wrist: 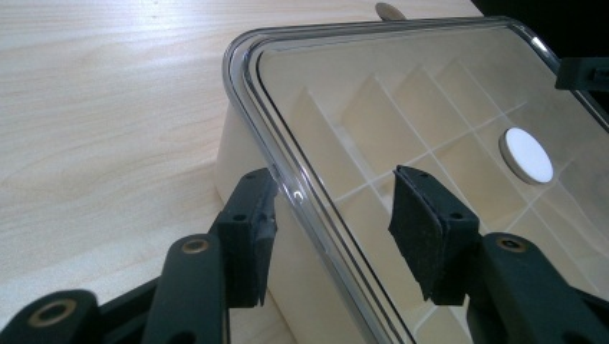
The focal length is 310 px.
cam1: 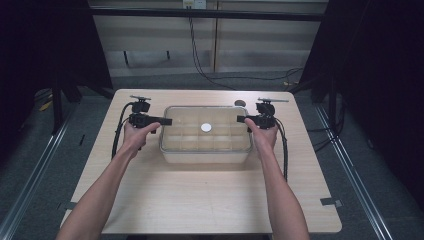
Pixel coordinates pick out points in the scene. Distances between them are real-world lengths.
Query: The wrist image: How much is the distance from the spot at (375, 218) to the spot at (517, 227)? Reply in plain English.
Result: They're about 100mm apart.
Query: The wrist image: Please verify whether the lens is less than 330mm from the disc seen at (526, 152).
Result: Yes.
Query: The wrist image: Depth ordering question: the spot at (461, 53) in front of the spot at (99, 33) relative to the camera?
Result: No.
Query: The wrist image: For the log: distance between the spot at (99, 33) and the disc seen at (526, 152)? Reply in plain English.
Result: That's roughly 296mm.
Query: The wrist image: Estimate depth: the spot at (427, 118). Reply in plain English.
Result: Looks like 211mm.
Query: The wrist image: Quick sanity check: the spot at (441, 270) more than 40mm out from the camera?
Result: Yes.
